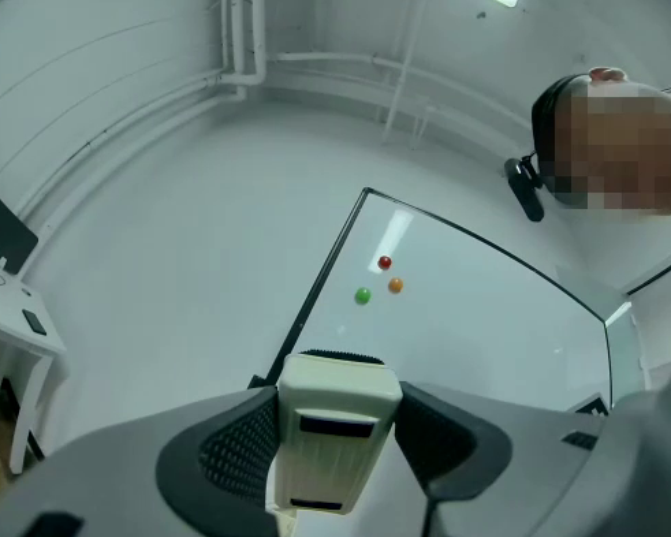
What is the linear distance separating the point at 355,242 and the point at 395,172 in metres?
1.179

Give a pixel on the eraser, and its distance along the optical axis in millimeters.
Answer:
[334,450], 70 millimeters

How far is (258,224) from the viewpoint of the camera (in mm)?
1011

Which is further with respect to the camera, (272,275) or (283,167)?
(283,167)

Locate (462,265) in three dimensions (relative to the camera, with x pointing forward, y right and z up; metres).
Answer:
(0.499, 0.336, 0.012)

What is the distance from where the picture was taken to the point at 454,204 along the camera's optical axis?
4.319ft

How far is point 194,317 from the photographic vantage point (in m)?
0.358

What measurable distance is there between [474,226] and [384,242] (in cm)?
109.6

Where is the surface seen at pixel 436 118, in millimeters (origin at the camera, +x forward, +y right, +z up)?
(1509, 874, 1325)

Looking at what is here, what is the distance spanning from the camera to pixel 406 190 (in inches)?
51.54

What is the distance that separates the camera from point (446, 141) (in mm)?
1834

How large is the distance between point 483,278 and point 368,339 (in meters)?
0.369

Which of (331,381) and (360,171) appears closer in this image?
(331,381)

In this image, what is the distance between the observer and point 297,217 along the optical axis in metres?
1.059

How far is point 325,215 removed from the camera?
42.98 inches

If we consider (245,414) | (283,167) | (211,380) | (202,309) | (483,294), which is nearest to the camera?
(245,414)

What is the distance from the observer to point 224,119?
165.8 centimetres

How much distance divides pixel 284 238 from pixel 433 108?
5.505 ft
